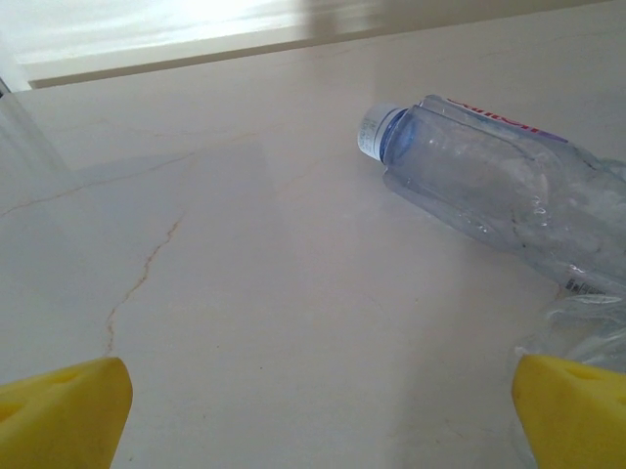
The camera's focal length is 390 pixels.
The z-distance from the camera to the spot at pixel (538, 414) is 3.3 inches.
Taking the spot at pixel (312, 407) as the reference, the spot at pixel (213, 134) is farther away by 5.5 inches.
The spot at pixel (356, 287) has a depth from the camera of 7.3 inches.
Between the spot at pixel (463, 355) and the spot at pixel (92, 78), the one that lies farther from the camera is the spot at pixel (92, 78).
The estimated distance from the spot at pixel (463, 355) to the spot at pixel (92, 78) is 17.6 inches.
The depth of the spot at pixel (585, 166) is 6.1 inches.
